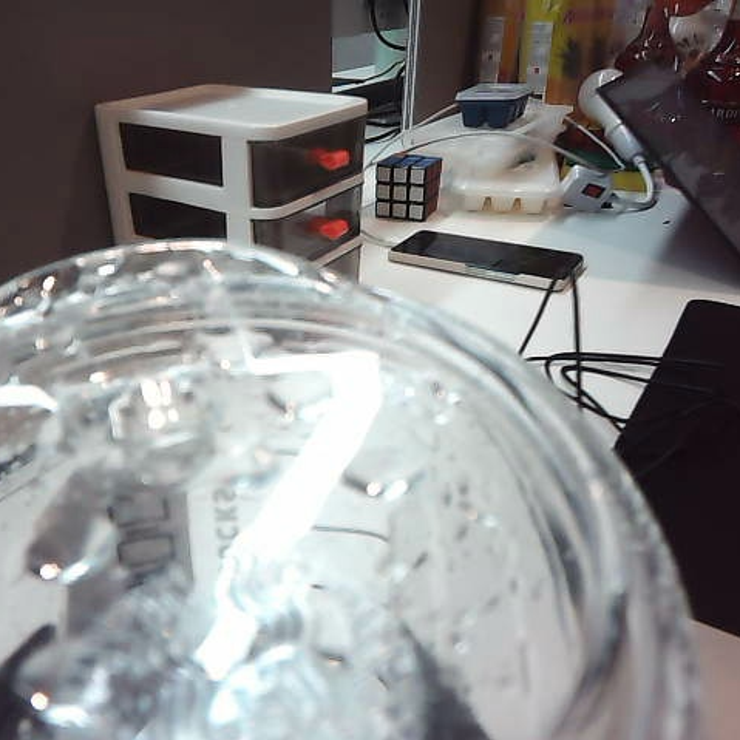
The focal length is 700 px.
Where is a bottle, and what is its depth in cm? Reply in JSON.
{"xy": [728, 81], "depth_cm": 80.0}
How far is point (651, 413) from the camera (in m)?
0.422
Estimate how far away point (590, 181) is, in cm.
75.9
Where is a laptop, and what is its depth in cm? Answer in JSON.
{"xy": [703, 161], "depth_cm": 64.1}
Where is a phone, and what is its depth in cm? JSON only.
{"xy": [484, 258], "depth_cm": 64.3}
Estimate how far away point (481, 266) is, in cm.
62.4
